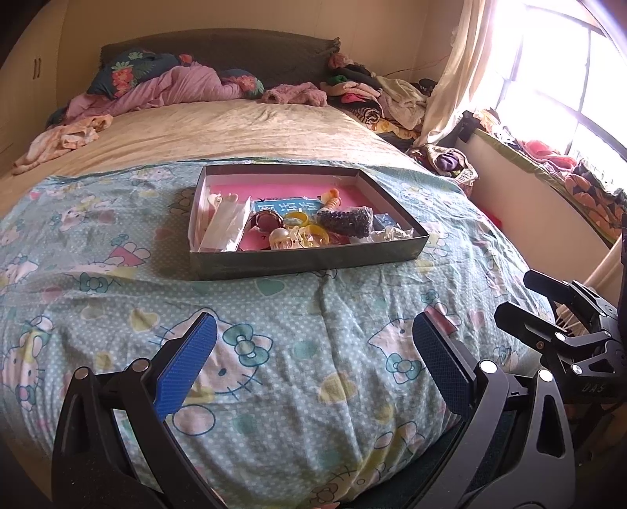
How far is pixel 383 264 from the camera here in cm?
30.8

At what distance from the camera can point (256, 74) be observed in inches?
59.73

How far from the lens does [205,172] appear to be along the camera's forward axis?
35.7cm

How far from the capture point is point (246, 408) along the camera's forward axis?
152mm

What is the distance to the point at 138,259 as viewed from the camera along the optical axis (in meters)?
0.229

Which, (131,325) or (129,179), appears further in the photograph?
(129,179)

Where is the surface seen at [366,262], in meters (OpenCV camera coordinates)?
(0.065, 0.015, 0.291)

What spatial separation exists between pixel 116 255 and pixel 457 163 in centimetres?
178.7

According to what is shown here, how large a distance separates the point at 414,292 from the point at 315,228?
149 millimetres

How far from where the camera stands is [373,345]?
0.218 metres

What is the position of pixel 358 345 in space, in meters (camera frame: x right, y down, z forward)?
(0.043, 0.091, 0.215)

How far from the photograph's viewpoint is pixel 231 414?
14.5cm

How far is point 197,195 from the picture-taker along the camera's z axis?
0.965ft

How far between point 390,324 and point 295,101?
148.2cm

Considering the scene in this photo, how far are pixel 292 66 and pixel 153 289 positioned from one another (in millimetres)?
2067

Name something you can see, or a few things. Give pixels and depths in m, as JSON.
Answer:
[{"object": "shallow dark green box", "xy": [314, 260], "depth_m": 0.255}, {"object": "pearl hair clip", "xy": [280, 237], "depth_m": 0.247}, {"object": "white packet", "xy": [225, 225], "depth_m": 0.248}, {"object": "blue card", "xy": [282, 206], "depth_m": 0.359}]

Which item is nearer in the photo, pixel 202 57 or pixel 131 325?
pixel 131 325

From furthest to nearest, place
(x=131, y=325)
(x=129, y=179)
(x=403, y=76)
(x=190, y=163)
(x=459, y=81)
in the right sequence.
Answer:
(x=403, y=76) > (x=459, y=81) > (x=190, y=163) > (x=129, y=179) > (x=131, y=325)
